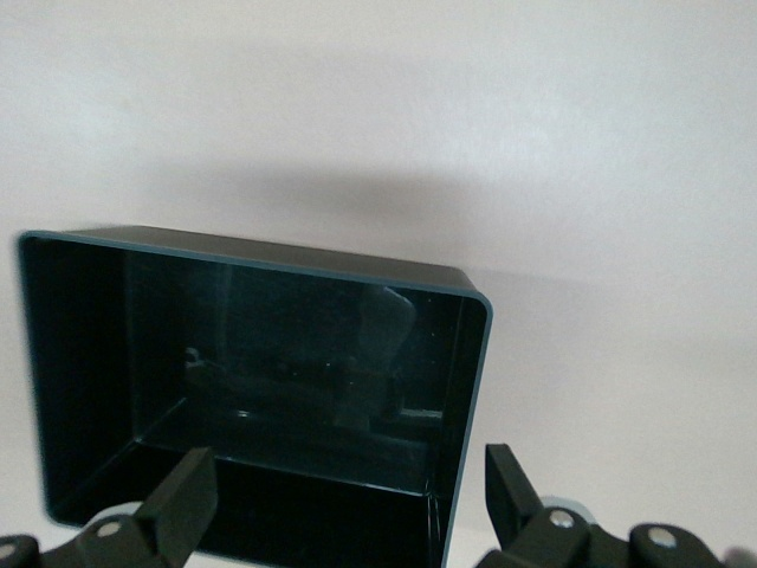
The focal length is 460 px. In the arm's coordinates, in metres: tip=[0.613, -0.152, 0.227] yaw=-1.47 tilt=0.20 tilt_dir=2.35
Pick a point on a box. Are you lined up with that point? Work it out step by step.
Box: at (324, 367)
Going straight down, the gripper lands at: (408, 290)
Gap right in the picture ~ -0.077 m
Gap up in the picture ~ -0.076 m
Picture right, in the arm's axes = (cos(yaw), sin(yaw)) = (cos(-1.47), sin(-1.47)) = (0.101, -0.995)
Picture up, in the arm's axes = (-sin(yaw), cos(yaw)) = (0.995, 0.101)
Move = gap right * picture right + gap up * picture up = -0.077 * (0.101, -0.995) + (-0.076) * (0.995, 0.101) = (-0.083, 0.069) m
New position = tip + move = (0.613, -0.152) + (-0.083, 0.069) = (0.530, -0.083) m
Distance to move = sqrt((-0.083)**2 + 0.069**2) = 0.108 m
Lined up (within 0.02 m)? 0.108 >= 0.02, so no
